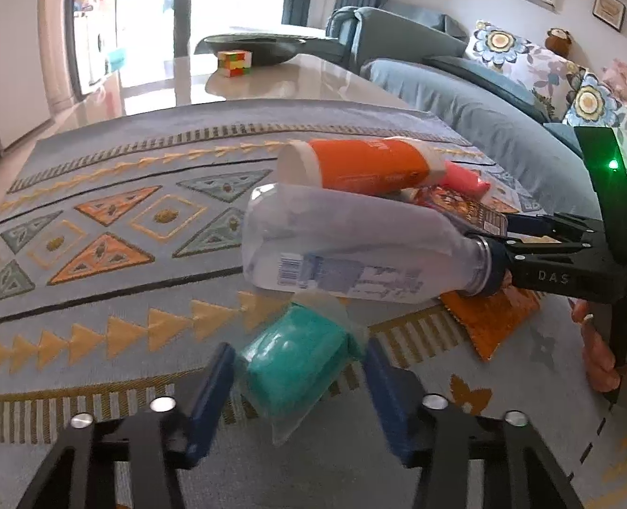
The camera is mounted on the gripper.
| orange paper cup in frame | Yes. |
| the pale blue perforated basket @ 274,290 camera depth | Not in this picture. |
